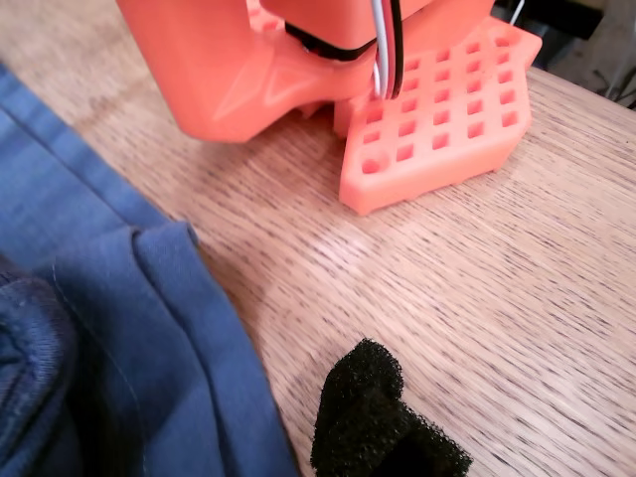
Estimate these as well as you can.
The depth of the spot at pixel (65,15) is 16.5 centimetres.
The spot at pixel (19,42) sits 15.8 centimetres from the camera.
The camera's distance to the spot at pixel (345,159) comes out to 9.9 centimetres.
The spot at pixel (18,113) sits 13.5 centimetres from the camera.
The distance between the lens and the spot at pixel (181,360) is 8.6 centimetres.
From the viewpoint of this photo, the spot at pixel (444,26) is 10.3 centimetres away.
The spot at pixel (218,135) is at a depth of 8.8 centimetres.
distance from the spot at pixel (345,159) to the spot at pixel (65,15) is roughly 16.8 centimetres
